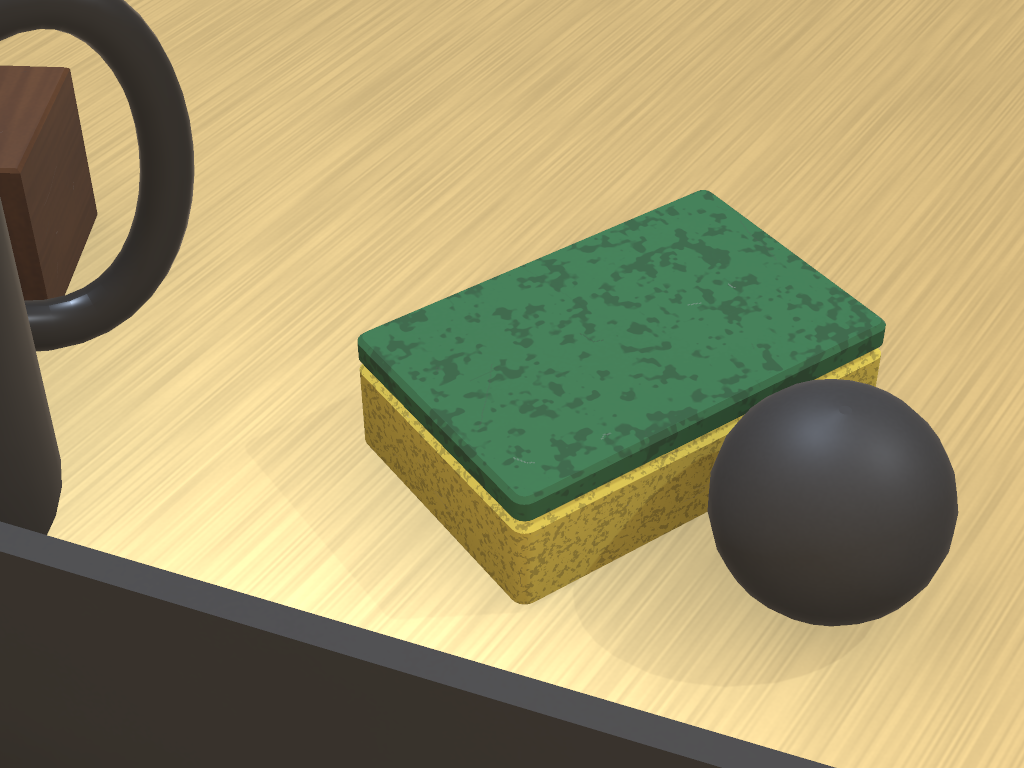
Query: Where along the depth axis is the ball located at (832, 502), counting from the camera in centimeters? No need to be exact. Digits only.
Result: 30
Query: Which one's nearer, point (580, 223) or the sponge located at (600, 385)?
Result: sponge located at (600, 385)
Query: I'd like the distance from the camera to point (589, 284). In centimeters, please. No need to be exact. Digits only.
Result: 35
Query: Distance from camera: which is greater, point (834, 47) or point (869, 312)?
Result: point (834, 47)
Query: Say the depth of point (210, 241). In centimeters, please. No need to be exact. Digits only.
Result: 41
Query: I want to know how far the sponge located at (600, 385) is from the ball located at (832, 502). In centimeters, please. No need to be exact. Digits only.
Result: 5
